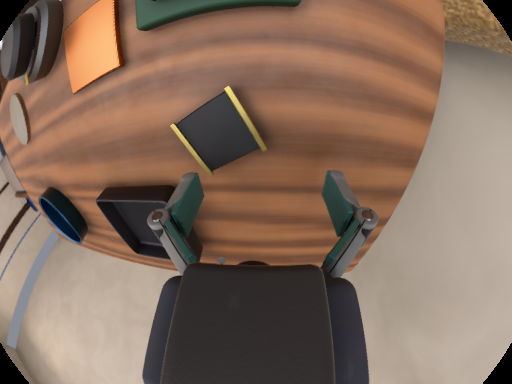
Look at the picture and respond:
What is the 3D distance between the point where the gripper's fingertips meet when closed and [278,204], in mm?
69

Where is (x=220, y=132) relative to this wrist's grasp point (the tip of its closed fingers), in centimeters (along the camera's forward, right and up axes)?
(0.0, -3.3, 4.1)

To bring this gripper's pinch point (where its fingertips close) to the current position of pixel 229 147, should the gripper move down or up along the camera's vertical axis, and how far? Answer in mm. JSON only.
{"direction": "up", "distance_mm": 30}

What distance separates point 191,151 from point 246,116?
0.06m

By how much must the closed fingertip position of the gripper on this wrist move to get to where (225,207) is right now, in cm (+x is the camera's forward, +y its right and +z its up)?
(6.9, -4.0, -2.5)

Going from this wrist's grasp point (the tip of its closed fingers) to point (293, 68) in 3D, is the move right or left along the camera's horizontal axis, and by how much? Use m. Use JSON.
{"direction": "right", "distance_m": 0.023}

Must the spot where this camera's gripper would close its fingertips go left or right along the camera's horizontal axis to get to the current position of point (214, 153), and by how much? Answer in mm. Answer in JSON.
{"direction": "left", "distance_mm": 41}

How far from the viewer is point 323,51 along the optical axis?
0.10m

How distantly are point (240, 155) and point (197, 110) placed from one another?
0.05 meters

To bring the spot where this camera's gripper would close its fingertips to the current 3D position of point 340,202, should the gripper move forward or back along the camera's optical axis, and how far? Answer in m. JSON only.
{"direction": "back", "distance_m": 0.035}

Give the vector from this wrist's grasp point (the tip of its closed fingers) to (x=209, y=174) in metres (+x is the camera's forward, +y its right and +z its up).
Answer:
(0.024, -0.047, 0.009)

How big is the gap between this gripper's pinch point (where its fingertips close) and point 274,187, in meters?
0.05

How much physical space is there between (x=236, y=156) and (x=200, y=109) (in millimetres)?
50

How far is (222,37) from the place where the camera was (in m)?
0.10

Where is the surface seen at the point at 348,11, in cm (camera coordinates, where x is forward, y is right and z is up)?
(7.1, 6.9, 13.5)

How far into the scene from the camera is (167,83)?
0.12 metres

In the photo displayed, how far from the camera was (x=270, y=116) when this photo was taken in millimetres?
136

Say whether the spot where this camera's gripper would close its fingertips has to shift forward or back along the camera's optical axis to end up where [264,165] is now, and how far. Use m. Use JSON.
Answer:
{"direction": "forward", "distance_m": 0.031}

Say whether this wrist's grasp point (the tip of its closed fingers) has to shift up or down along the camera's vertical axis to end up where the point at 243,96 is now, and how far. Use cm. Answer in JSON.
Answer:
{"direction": "up", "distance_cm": 6.8}

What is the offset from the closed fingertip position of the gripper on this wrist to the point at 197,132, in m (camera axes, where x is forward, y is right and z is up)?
(0.000, -0.053, 0.042)
